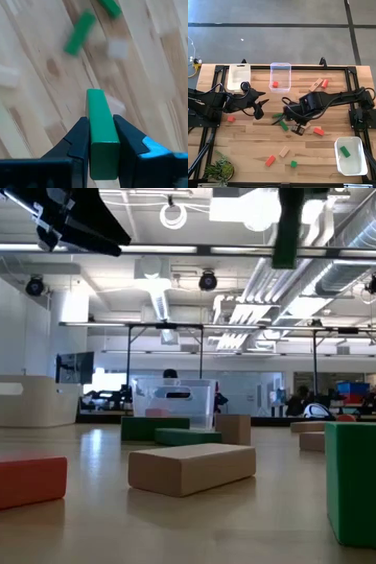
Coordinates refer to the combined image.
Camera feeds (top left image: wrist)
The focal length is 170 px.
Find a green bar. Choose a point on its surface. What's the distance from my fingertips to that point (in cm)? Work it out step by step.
Where the fingertips would meet: at (99, 123), depth ≈ 10.9 cm
Green bar: at (101, 130), depth ≈ 8.7 cm
Ahead = object depth - fingertip depth = 8.7 - 10.9 = -2.2 cm
Right of the fingertips ≈ -0.1 cm
Down from the fingertips ≈ 0.0 cm
Distance = √(ahead² + right² + down²) = √((-2.2)² + (-0.1)² + 0.0²) = 2.2 cm
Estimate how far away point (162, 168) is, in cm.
4.2
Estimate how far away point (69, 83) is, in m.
0.318
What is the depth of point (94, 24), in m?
0.299
